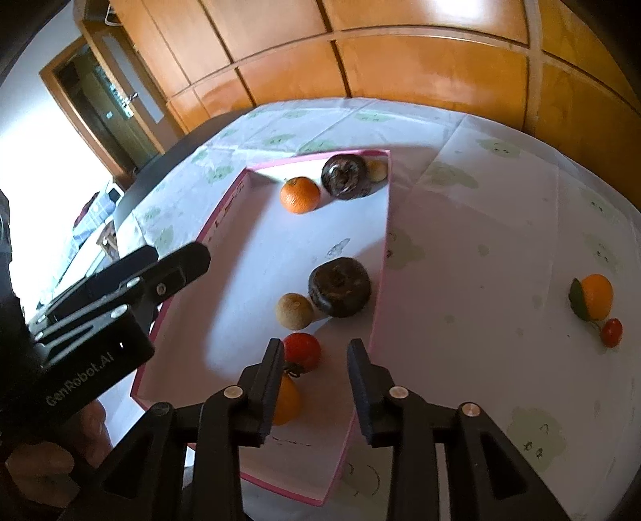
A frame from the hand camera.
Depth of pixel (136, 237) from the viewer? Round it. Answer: 38cm from the camera.
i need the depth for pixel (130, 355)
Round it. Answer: Pixel (130, 355) sits about 6cm away.
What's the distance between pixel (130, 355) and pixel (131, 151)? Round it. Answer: approx 423cm
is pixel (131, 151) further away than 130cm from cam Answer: yes
